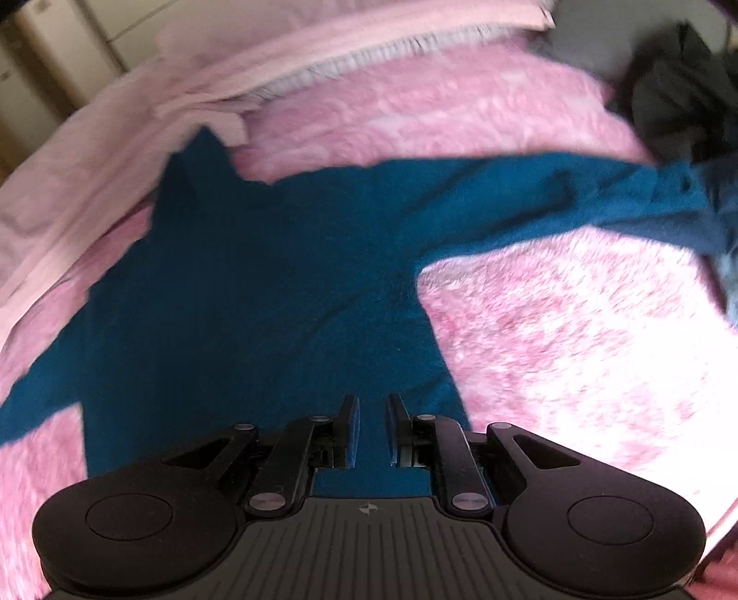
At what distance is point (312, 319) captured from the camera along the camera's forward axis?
0.33 m

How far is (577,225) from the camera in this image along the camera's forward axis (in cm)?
31.4

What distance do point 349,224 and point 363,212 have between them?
0.075 feet

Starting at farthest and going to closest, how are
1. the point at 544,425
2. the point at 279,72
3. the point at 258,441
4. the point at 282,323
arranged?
1. the point at 279,72
2. the point at 282,323
3. the point at 544,425
4. the point at 258,441

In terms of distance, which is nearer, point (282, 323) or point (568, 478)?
point (568, 478)

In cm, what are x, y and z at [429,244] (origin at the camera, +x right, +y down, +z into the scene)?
(6.9, -8.1, 34.3)

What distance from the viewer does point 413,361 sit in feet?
0.98

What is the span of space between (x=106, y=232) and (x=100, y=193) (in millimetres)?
93

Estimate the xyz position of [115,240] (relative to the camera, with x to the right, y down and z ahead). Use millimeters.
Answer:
(-421, -143, 469)

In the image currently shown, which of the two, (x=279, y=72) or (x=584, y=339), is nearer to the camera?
(x=584, y=339)

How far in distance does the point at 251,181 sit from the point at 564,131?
0.46 m

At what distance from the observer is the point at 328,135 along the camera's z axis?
0.45m

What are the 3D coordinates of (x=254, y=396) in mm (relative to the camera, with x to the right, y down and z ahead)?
(-99, 67, 306)

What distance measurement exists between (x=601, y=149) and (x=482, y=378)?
0.39 metres

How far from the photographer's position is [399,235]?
353mm

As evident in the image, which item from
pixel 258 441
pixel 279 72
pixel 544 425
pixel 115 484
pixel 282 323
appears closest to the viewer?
pixel 115 484

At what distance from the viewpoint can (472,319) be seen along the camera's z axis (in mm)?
305

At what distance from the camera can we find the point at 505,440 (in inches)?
3.07

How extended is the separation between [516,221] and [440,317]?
0.14 metres

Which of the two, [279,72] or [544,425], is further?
[279,72]

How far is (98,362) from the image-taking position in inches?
14.48

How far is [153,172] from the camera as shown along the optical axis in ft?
1.44

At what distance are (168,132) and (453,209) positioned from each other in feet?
1.41
